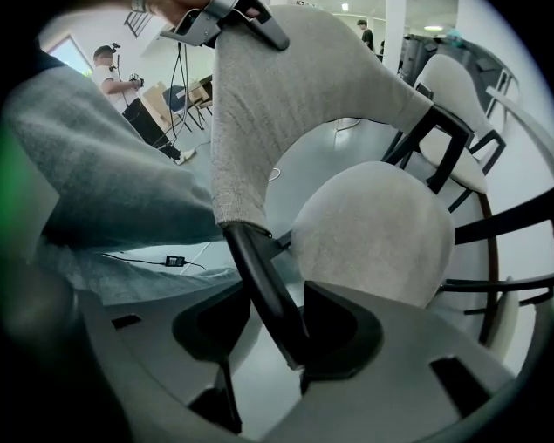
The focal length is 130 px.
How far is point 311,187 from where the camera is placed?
0.815 metres

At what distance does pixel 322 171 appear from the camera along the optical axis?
2.797 feet

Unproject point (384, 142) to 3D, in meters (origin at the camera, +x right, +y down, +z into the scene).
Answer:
(0.944, -0.691, 0.850)

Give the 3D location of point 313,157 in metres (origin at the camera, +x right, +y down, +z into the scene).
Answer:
(0.280, -0.491, 0.925)

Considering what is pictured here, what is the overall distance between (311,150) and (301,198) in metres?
0.476

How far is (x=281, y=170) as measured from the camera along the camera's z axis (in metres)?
0.944

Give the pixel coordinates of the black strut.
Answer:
(265, 287)

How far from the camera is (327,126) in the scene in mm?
1058

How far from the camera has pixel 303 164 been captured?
36.19 inches

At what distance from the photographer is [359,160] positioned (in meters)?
0.824

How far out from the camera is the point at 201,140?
1470 millimetres

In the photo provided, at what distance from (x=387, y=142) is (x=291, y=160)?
2.963 ft

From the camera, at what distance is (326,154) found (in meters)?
0.909

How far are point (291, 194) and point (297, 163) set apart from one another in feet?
0.956
